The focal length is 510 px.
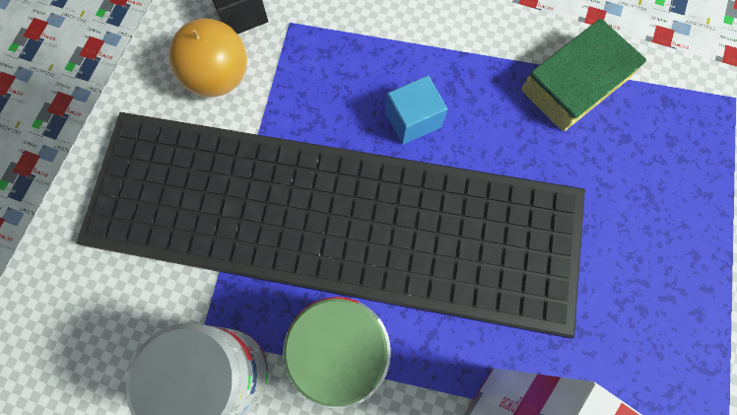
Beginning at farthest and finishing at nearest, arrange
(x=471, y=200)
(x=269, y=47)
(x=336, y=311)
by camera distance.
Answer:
1. (x=269, y=47)
2. (x=471, y=200)
3. (x=336, y=311)

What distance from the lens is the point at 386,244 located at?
1.433 feet

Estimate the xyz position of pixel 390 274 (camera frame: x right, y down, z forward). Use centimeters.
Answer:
(1.9, 5.7, 43.0)

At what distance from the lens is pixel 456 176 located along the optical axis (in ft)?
1.49

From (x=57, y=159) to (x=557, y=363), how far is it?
4.461 ft

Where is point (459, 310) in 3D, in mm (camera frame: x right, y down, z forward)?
(75, 85, 426)

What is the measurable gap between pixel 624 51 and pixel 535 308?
24.6 centimetres

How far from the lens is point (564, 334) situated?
422 mm

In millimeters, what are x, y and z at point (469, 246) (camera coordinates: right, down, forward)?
(86, 34, 437)

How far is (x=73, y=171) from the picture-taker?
18.55 inches

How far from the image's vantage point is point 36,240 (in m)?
0.45

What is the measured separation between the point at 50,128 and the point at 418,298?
132.6 cm

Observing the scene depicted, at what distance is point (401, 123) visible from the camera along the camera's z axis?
1.476 feet

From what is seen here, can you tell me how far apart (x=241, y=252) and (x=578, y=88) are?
1.081ft

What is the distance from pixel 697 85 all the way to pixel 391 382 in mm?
401

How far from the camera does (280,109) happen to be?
1.603 feet

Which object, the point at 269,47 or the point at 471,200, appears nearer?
the point at 471,200

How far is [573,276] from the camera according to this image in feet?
1.43

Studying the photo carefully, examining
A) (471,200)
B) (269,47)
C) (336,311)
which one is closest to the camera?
(336,311)

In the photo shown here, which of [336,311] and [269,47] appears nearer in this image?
[336,311]

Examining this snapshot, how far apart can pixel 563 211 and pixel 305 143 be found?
234mm

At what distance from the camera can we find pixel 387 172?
0.45 meters
